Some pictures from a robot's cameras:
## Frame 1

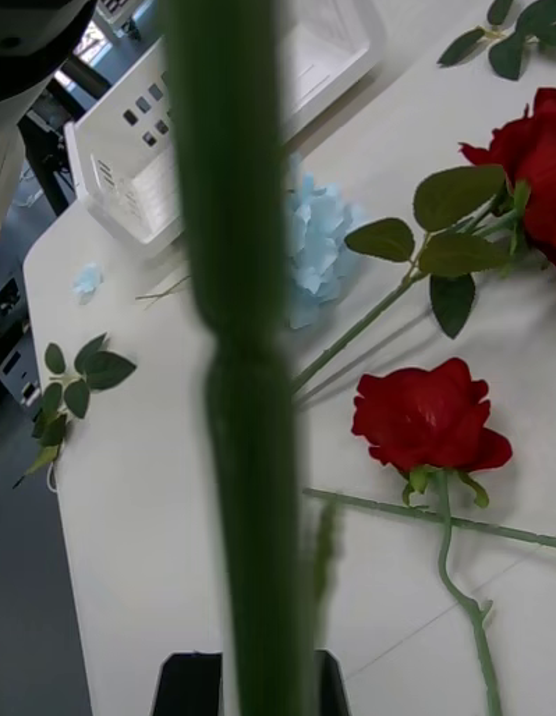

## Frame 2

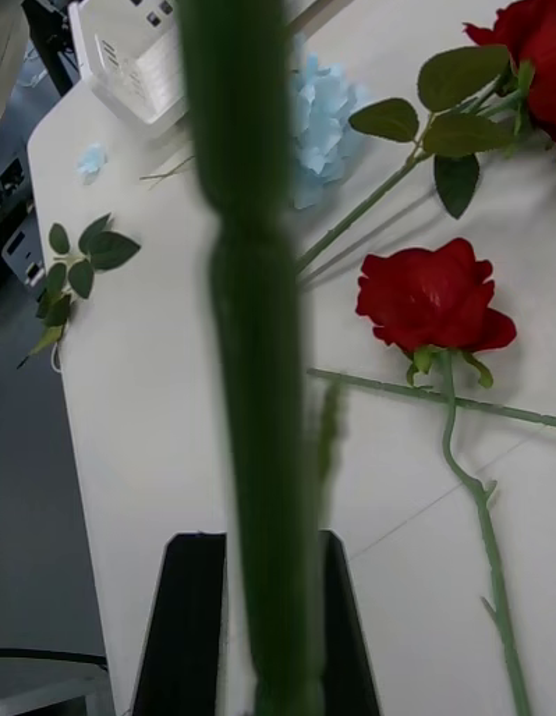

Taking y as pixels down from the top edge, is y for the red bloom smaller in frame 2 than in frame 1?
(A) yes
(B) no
A
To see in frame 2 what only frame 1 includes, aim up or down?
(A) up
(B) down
A
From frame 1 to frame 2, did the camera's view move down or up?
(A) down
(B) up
A
